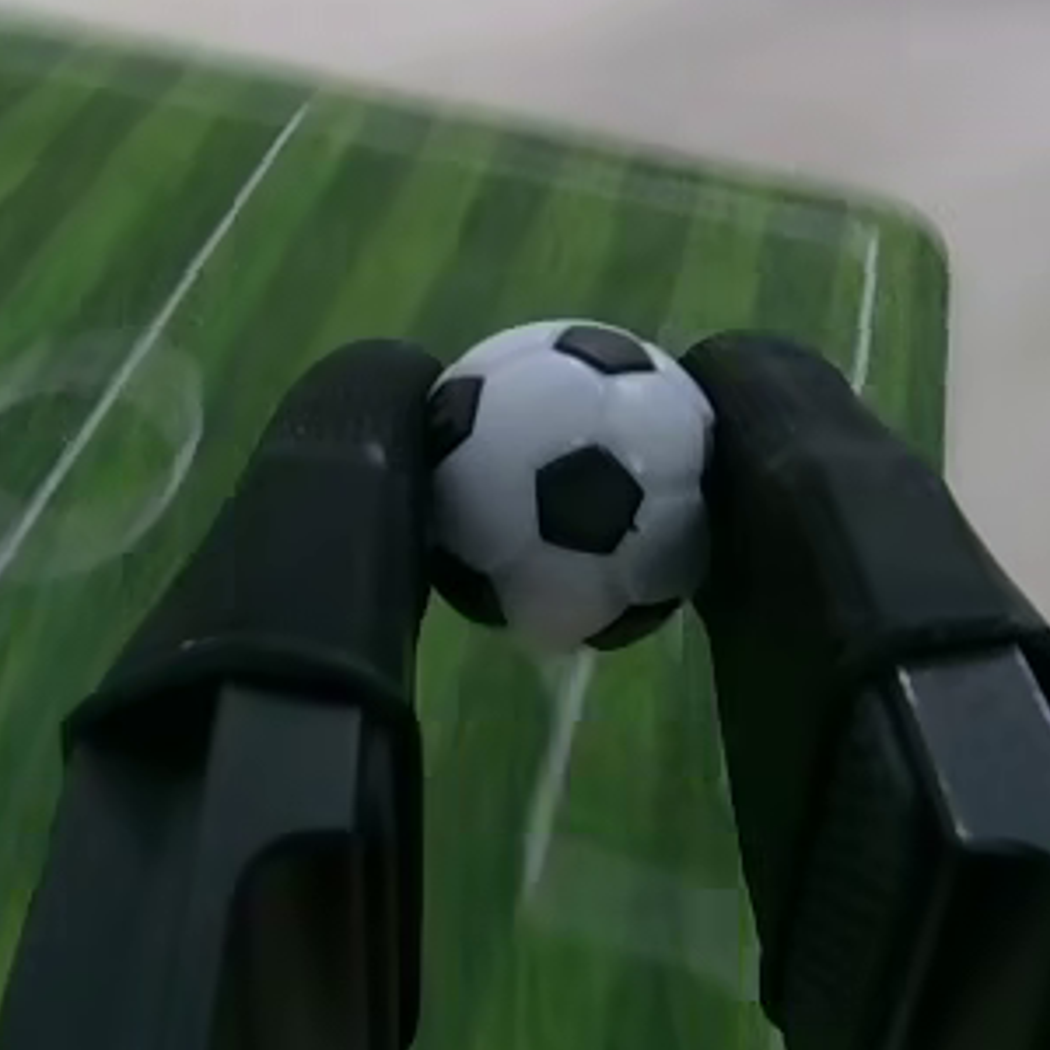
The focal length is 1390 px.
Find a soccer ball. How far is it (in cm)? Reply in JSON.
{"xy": [572, 425], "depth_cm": 8.6}
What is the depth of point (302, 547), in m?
0.070
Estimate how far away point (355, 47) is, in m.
0.288
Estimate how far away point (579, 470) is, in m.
0.085
